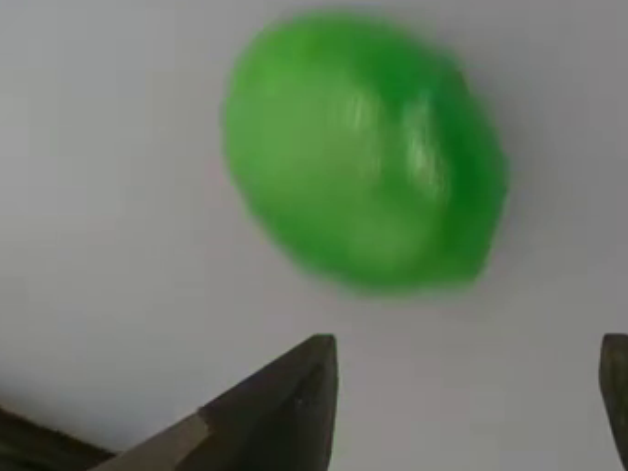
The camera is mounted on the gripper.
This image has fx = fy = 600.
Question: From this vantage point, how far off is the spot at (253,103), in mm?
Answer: 176 mm

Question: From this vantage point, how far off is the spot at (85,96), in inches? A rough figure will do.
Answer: 9 in

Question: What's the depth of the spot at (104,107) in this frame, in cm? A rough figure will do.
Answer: 24 cm

